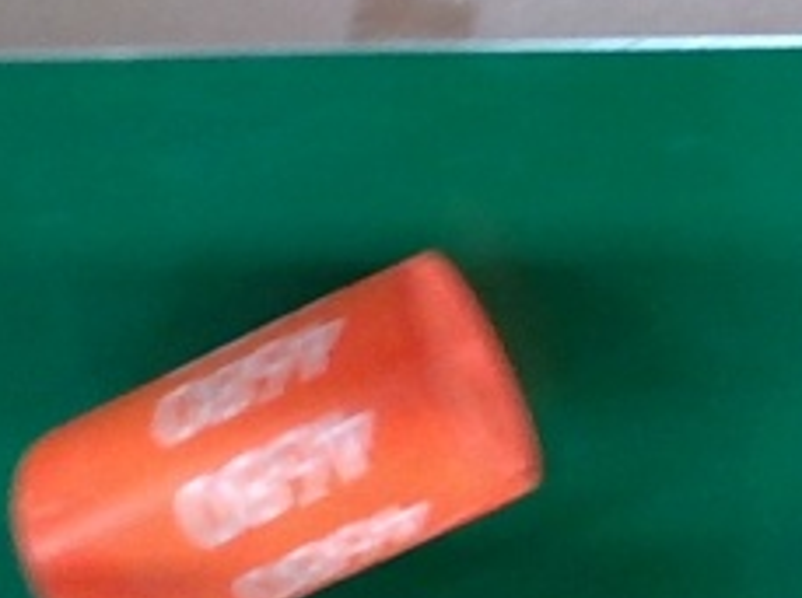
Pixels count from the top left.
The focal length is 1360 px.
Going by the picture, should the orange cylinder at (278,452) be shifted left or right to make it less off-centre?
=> right
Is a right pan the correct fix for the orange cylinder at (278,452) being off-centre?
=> no
